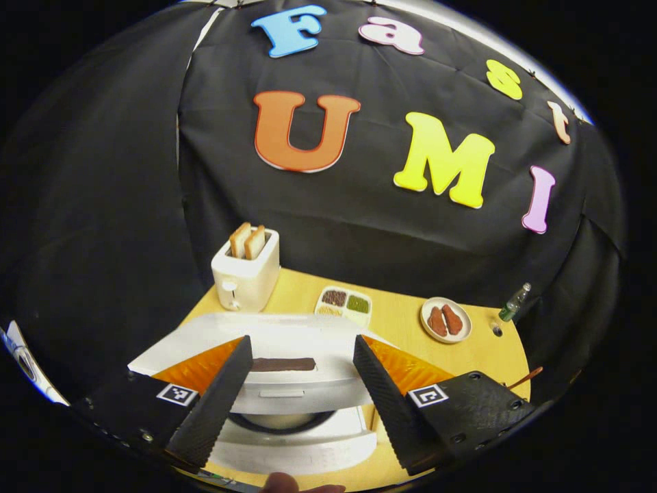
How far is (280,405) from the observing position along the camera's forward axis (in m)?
0.112

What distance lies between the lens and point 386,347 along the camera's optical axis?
0.418 feet

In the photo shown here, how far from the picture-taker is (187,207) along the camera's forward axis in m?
0.627

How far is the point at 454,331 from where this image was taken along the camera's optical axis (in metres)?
0.503

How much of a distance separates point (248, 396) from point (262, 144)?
2.183 ft

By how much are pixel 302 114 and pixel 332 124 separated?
0.093m

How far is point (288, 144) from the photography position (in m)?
0.568

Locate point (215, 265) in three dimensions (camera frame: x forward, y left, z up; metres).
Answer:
(0.430, 0.247, -0.046)

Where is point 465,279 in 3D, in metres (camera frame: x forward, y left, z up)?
(0.735, -0.543, -0.145)

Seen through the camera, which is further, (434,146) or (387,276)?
(387,276)

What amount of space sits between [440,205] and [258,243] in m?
0.554

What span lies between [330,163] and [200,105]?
485 millimetres

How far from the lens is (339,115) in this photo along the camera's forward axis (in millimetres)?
522

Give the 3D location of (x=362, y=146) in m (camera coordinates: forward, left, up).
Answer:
(0.565, -0.102, 0.327)

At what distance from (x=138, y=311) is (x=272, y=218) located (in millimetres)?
638

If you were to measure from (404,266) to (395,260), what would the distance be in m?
0.043

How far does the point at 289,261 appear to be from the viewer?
73.4 centimetres

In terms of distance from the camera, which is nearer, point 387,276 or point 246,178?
point 246,178

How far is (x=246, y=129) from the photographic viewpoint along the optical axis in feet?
1.760

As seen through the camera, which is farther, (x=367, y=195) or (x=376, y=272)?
(x=376, y=272)

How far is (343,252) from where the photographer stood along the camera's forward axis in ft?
2.342
